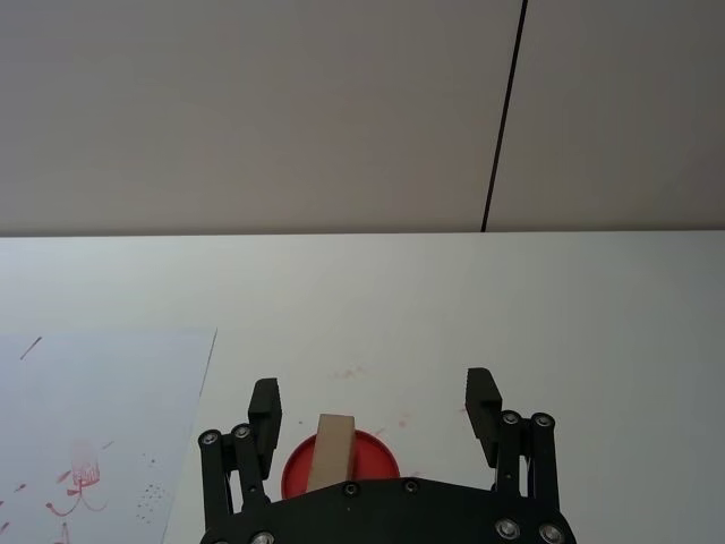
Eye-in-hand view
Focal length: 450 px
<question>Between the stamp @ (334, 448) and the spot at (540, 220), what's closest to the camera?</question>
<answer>The stamp @ (334, 448).</answer>
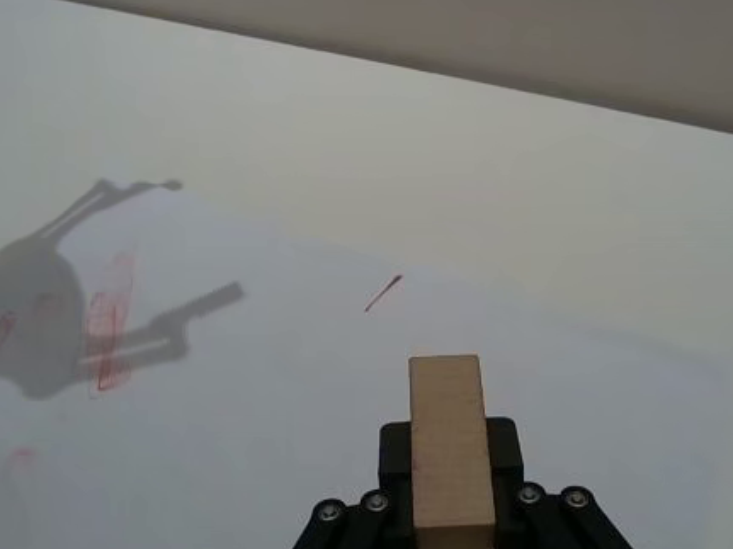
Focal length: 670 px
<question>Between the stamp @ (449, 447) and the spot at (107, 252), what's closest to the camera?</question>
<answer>The stamp @ (449, 447).</answer>
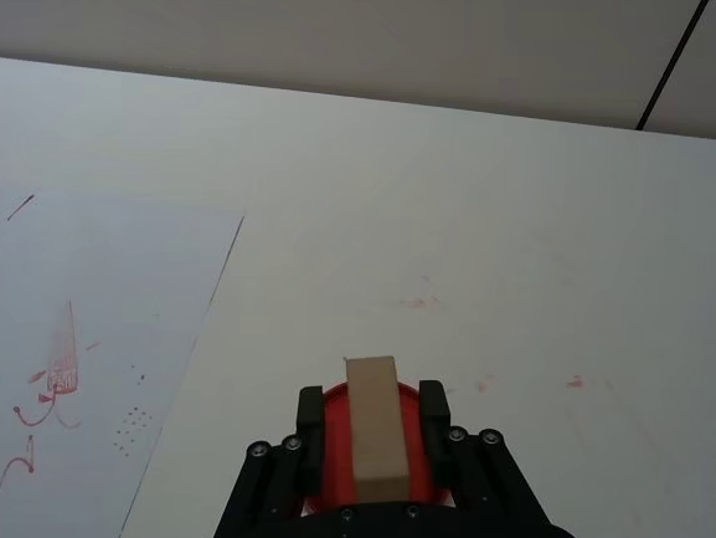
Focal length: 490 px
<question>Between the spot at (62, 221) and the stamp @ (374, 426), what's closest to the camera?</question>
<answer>The stamp @ (374, 426).</answer>
